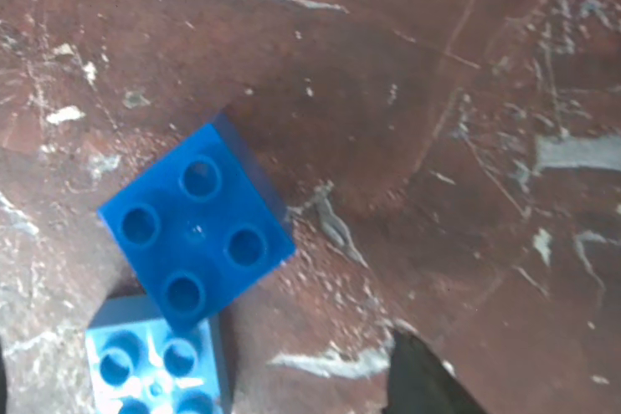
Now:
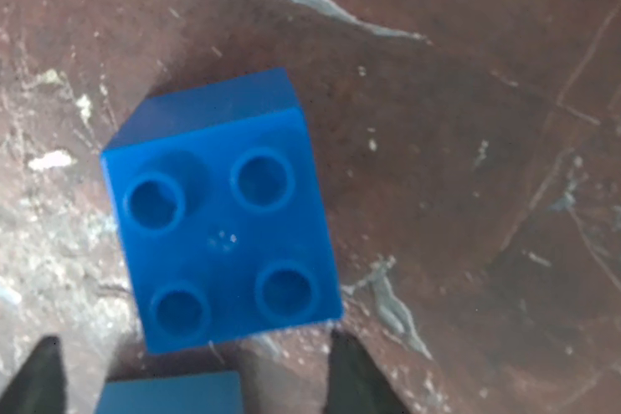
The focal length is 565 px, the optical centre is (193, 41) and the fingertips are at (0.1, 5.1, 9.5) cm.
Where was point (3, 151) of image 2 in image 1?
[27, 109]
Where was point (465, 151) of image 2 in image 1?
[380, 93]
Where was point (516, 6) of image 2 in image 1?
out of view
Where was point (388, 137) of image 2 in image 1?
[321, 85]
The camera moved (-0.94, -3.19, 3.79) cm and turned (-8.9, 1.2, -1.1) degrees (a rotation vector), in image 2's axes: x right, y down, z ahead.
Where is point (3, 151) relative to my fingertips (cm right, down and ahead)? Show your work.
In image 1: (27, 109)
Lens distortion: small
Without the rotation = (27, 109) rotated by (8.9, -1.2, 1.1) degrees = (15, 18)
Parallax in y = 18 - 151 = -133 px
Pixels from centre = 18 - 41 = -23 px
Depth = (focal length * move down - pixels from centre * move ahead) / parallax = (565 * (-3.19) - (-23) * 3.79) / (-133) = (-1802.35 - (-87.17)) / (-133) = -1715.18 / (-133) = 12.9 cm
Right of the camera: about -4.3 cm
Down from the camera: about 2.3 cm
Offset = (right, down, depth) - fingertips = (-4.3, 2.3, 12.9) - (0.1, 5.1, 9.5) = (-4.4, -2.8, 3.4) cm
Between the fingers? no
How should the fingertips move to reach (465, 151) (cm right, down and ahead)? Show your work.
In image 1: (380, 93)
Lens distortion: small
Without the rotation = (380, 93) rotated by (8.9, -1.2, 1.1) degrees = (366, 8)
Parallax in y = 8 - 151 = -143 px
Pixels from centre = 8 - 41 = -33 px
Depth = (focal length * move down - pixels from centre * move ahead) / parallax = (565 * (-3.19) - (-33) * 3.79) / (-143) = (-1802.35 - (-125.07)) / (-143) = -1677.28 / (-143) = 11.7 cm
Right of the camera: about 5.7 cm
Down from the camera: about 2.1 cm
Offset = (right, down, depth) - fingertips = (5.7, 2.1, 11.7) - (0.1, 5.1, 9.5) = (5.6, -3.0, 2.2) cm
Between the fingers? no
